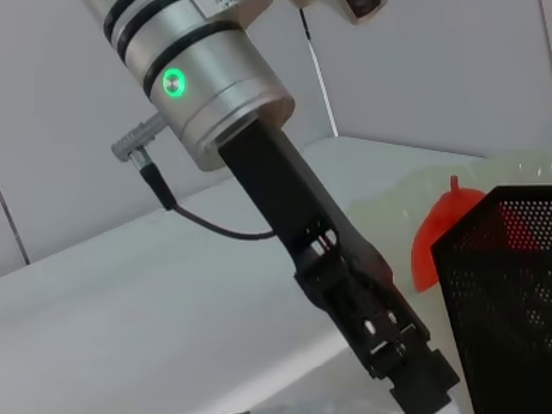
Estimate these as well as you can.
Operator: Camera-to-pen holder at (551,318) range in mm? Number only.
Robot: 373
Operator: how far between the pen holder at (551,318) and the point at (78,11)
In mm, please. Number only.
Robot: 709
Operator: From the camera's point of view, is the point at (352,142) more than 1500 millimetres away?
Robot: No.
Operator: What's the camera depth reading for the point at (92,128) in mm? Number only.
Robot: 972
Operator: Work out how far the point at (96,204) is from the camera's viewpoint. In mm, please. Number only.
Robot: 992
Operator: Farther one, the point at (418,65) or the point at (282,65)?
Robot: point at (282,65)
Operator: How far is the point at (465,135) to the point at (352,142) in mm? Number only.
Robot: 202
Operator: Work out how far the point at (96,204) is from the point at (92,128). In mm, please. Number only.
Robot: 88
